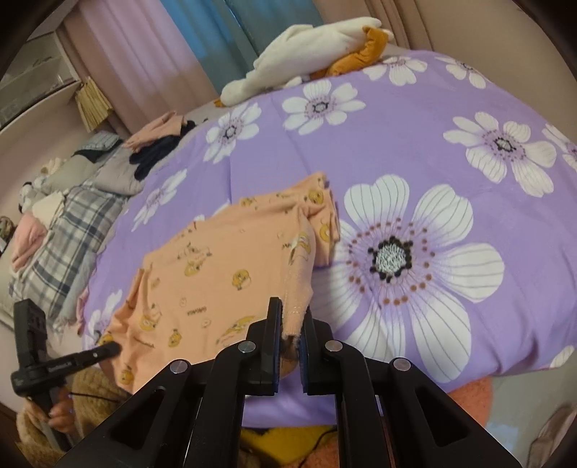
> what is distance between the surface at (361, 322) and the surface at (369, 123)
40.4 cm
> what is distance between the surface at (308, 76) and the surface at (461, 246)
74.5 cm
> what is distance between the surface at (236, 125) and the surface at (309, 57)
33.6 cm
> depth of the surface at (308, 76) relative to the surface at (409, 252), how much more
40.9 cm
